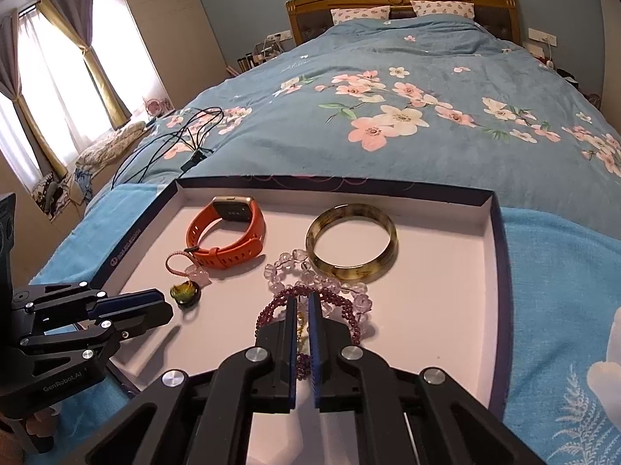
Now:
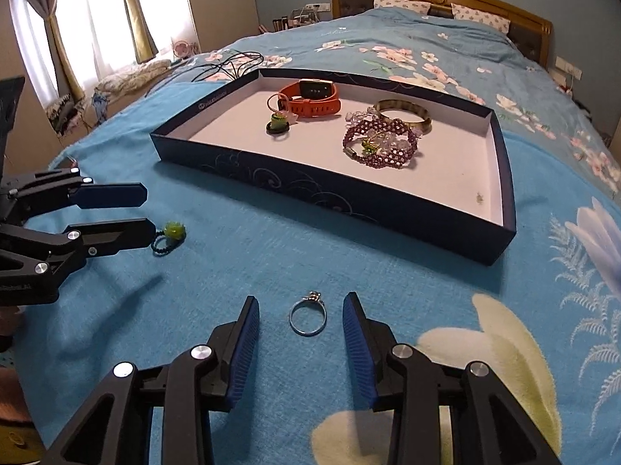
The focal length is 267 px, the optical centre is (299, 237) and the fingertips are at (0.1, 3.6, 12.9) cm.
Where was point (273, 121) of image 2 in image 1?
[177, 294]
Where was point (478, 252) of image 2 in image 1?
out of view
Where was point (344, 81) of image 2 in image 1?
[270, 187]
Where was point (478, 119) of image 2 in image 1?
[471, 209]
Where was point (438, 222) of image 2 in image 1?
out of view
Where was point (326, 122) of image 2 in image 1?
[247, 275]
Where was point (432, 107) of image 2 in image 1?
[398, 206]
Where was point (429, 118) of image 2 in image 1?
[395, 229]
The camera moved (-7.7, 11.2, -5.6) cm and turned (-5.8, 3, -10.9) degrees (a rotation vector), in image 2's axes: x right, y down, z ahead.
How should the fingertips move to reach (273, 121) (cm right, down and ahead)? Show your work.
Match in image 1: (177, 294)
Lens distortion: too large to triangulate
Depth by eye: about 23.0 cm
Right of the camera: about -2.3 cm
Down from the camera: about -10.8 cm
Offset = (right, down, depth) - fingertips = (-2.3, -10.8, 23.0) - (0.1, 3.6, 12.9) = (-2.4, -14.4, 10.1) cm
Between the fingers? no
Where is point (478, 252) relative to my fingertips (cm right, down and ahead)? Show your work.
Match in image 1: out of view, so can't triangulate
Depth by eye: about 12.7 cm
Right of the camera: about 10.2 cm
Down from the camera: about 0.9 cm
Offset = (right, down, depth) - fingertips = (10.2, 0.9, 12.7) - (0.1, 3.6, 12.9) = (10.1, -2.7, -0.2) cm
Between the fingers? no
